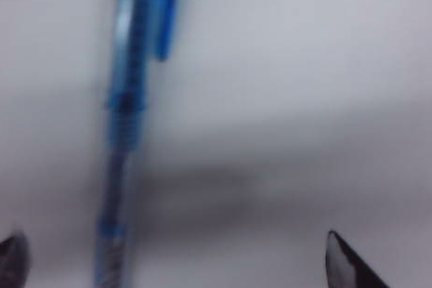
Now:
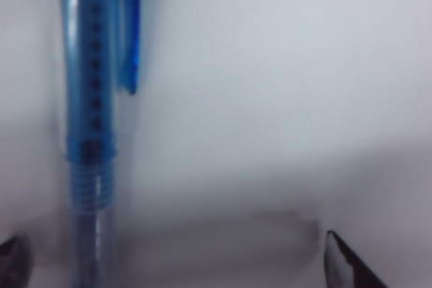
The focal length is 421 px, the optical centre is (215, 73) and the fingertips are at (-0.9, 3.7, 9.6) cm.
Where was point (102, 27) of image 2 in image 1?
[145, 3]
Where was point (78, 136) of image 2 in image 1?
[118, 90]
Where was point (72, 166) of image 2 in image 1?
[110, 114]
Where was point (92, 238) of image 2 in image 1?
[119, 175]
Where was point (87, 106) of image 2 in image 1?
[127, 66]
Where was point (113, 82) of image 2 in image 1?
[150, 48]
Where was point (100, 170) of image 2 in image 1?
[132, 119]
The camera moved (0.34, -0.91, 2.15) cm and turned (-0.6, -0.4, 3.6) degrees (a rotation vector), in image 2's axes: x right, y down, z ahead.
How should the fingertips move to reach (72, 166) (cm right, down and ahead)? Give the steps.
Match in image 1: (110, 114)
Lens distortion: small
Without the rotation = (110, 114) rotated by (0.6, 0.4, -3.6) degrees = (116, 116)
Parallax in y = 116 - 166 = -50 px
Pixels from centre = 116 - 73 = 43 px
Depth = (focal length * move down - pixels from centre * move ahead) / parallax = (421 * (-0.91) - 43 * 2.15) / (-50) = (-383.11 - 92.45) / (-50) = -475.56 / (-50) = 9.5 cm
Right of the camera = (x - centre x) * depth / focal length = (72 - 215) * 9.5 / 421 = -3.2 cm
Down from the camera = (y - centre y) * depth / focal length = (166 - 73) * 9.5 / 421 = 2.1 cm
From the fingertips = (right, down, depth) - fingertips = (-3.2, 2.1, 9.5) - (-0.9, 3.7, 9.6) = (-2.3, -1.6, -0.1) cm
Would the fingertips close on that exact spot? maybe
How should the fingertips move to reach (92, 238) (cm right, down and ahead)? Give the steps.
Match in image 1: (119, 175)
Lens distortion: small
Without the rotation = (119, 175) rotated by (0.6, 0.4, -3.6) degrees = (129, 176)
Parallax in y = 176 - 238 = -62 px
Pixels from centre = 176 - 73 = 103 px
Depth = (focal length * move down - pixels from centre * move ahead) / parallax = (421 * (-0.91) - 103 * 2.15) / (-62) = (-383.11 - 221.45) / (-62) = -604.56 / (-62) = 9.8 cm
Right of the camera = (x - centre x) * depth / focal length = (92 - 215) * 9.8 / 421 = -2.9 cm
Down from the camera = (y - centre y) * depth / focal length = (238 - 73) * 9.8 / 421 = 3.8 cm
From the fingertips = (right, down, depth) - fingertips = (-2.9, 3.8, 9.8) - (-0.9, 3.7, 9.6) = (-2.0, 0.1, 0.2) cm
Would the fingertips close on that exact spot? yes
